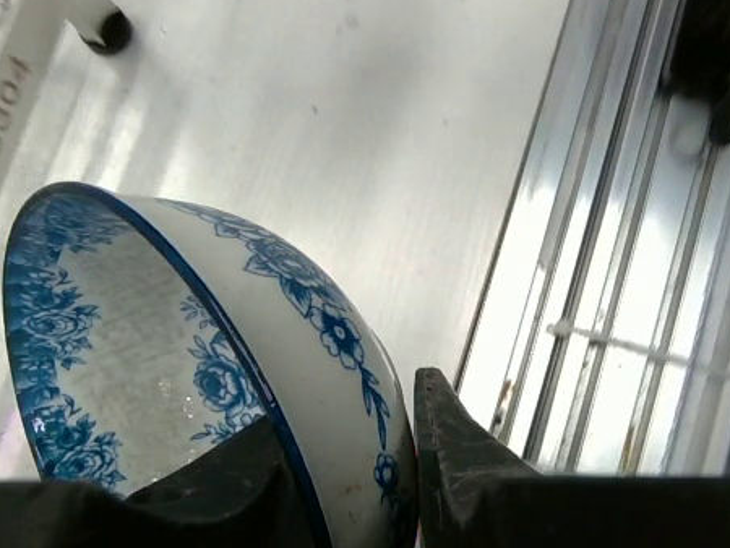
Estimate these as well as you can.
Question: What's the spatial distance between the blue-and-white floral bowl seen at (185, 354) and the point at (545, 469)? In centimetres, please.
Answer: 19.2 cm.

Question: which is deeper the point at (265, 62) or the blue-and-white floral bowl seen at (185, 354)
Answer: The point at (265, 62).

Question: How far does the camera sit from the point at (545, 469)? In centimetres, please.
Answer: 29.0 cm.

